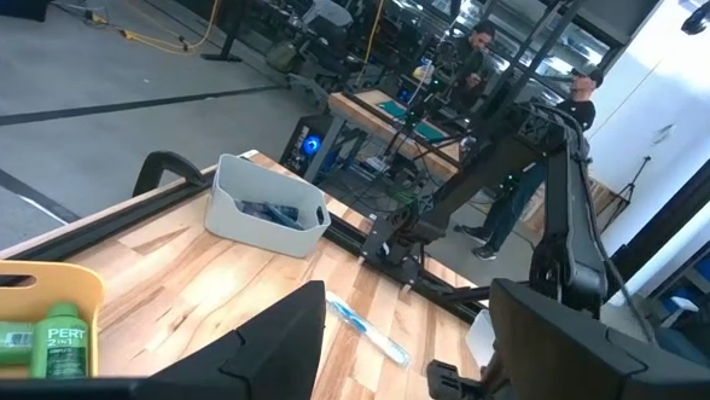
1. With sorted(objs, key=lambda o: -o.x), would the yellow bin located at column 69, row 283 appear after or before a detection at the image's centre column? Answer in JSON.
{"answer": "after"}
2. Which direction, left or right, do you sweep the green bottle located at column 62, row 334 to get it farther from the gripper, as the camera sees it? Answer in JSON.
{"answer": "left"}
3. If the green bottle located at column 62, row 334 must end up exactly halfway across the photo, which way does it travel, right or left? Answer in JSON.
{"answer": "right"}
